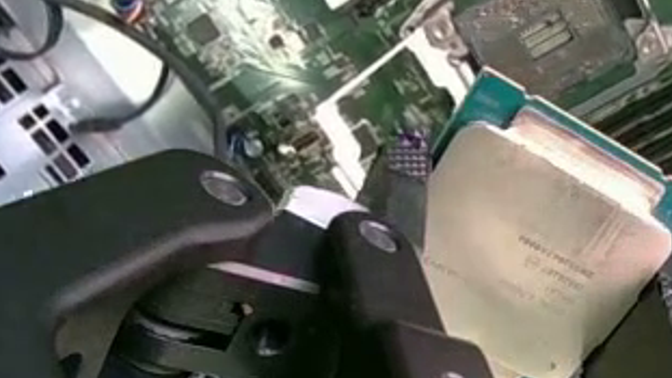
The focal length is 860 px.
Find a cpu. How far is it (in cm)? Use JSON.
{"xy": [556, 234], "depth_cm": 14.2}
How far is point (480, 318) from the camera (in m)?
0.151
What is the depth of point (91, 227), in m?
0.088
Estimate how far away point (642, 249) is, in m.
0.143
